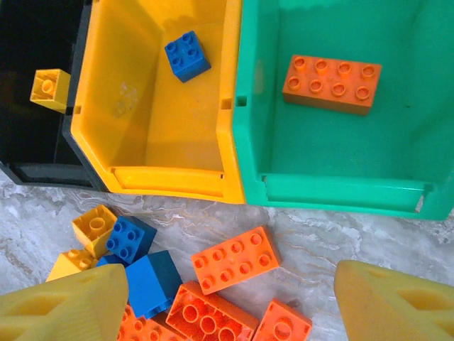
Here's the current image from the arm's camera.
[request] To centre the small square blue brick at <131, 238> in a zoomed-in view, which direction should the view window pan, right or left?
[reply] left
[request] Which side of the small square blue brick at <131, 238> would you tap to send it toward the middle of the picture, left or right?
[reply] left
